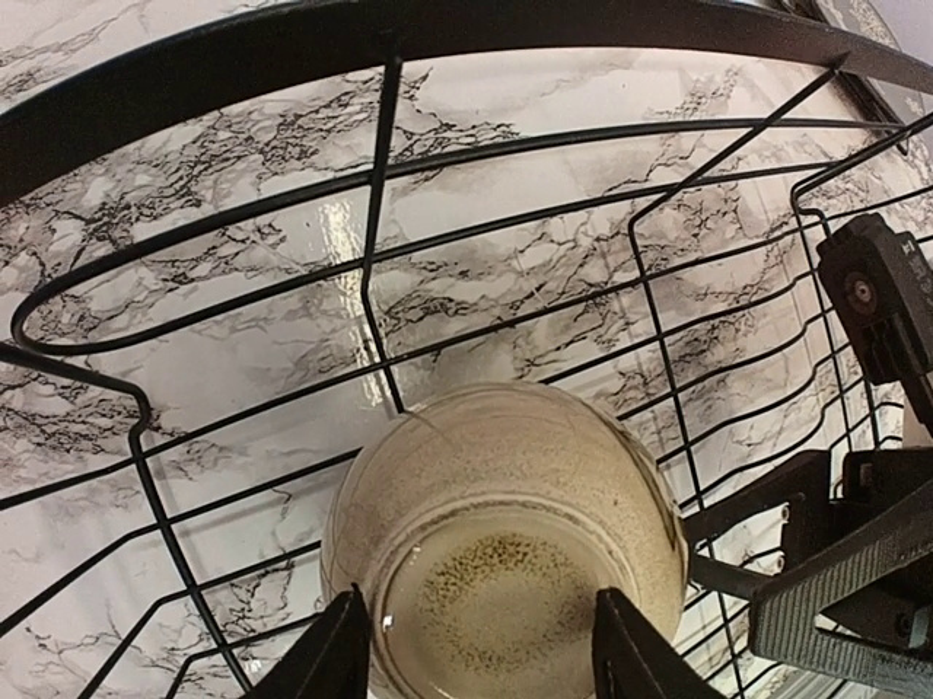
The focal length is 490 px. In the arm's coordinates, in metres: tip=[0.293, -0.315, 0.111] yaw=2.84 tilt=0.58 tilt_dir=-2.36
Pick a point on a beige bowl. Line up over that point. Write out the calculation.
Beige bowl: pixel (503, 501)
Going straight down, the gripper lands at: (473, 605)
Gap right in the image ~ 0.007 m
Gap up in the image ~ 0.023 m
Image right, in the arm's axes = (cos(yaw), sin(yaw)) = (cos(2.84), sin(2.84)) = (-0.955, 0.297)
Image up, in the arm's axes = (-sin(yaw), cos(yaw)) = (-0.297, -0.955)
Move = gap right * image right + gap up * image up = 0.007 * (-0.955, 0.297) + 0.023 * (-0.297, -0.955) = (-0.014, -0.020) m
Goal = tip + move = (0.293, -0.315) + (-0.014, -0.020) = (0.279, -0.335) m
Length of the move = sqrt((-0.014)**2 + (-0.020)**2) = 0.024 m
Lined up before the move (within 0.02 m)? 0.024 >= 0.02, so no
